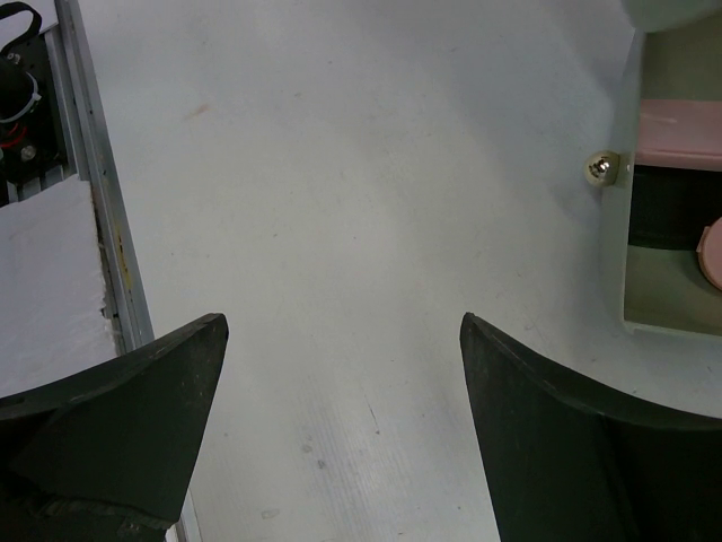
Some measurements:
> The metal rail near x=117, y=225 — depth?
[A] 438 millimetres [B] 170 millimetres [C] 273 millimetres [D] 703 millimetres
A
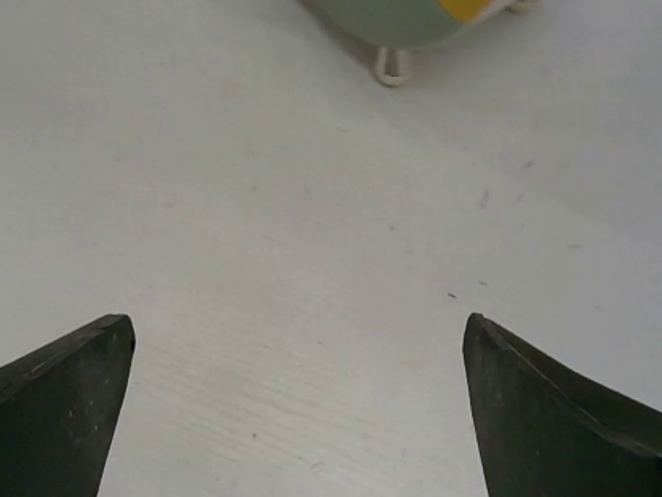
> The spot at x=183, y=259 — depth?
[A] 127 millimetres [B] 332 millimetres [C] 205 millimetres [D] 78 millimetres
B
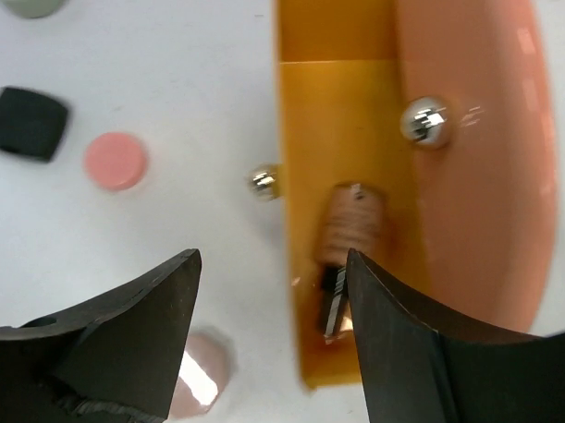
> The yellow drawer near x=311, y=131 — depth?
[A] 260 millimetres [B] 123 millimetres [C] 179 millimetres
A
